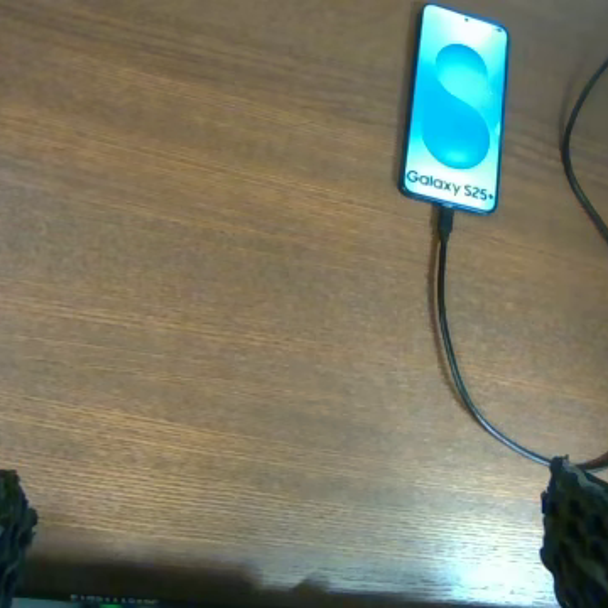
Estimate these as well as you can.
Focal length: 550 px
- Does the end effector need a leftward or rightward shift to align with the phone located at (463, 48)?
= right
- Tool tip moves 20 centimeters along its heading. Still short of the phone afterwards? (Y/N)
= Y
- Which direction, up or down in its own view, must the hand go to point right at the phone?
= up
